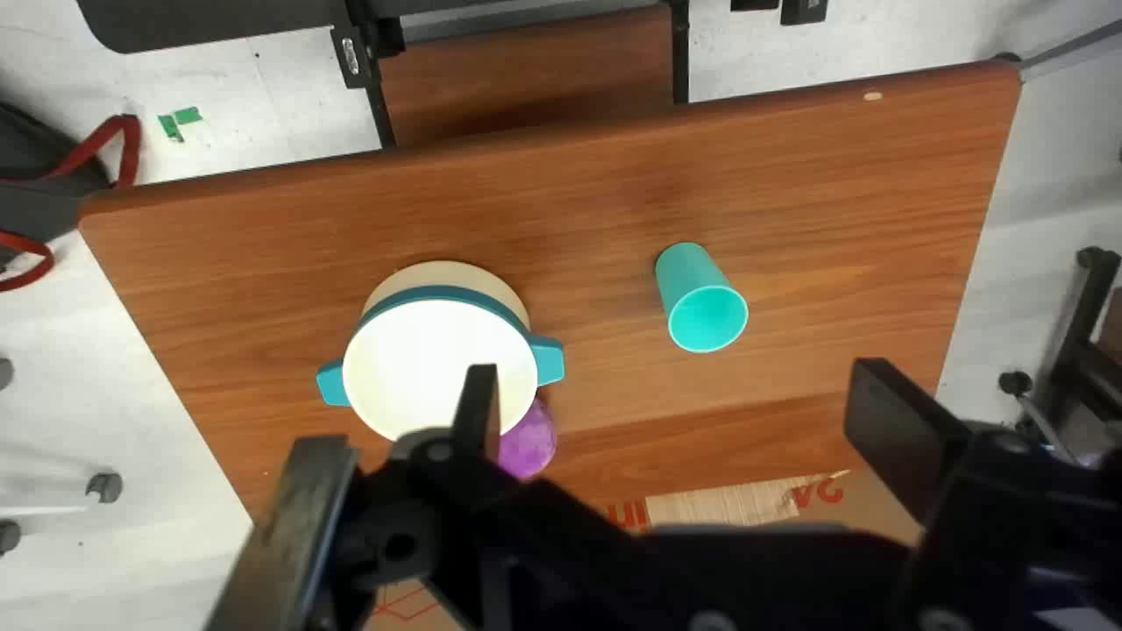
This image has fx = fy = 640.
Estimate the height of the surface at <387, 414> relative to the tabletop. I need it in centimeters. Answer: 6.3 centimetres.
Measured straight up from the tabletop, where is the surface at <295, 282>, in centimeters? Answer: 0.0 centimetres.
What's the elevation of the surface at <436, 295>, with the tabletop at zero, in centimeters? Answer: 5.4 centimetres.
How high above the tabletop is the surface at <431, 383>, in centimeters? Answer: 6.1 centimetres.
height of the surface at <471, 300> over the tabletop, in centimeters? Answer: 5.3 centimetres.
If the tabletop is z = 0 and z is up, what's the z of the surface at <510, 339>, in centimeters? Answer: 6.1 centimetres.
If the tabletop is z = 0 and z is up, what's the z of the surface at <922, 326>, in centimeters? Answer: 0.0 centimetres.
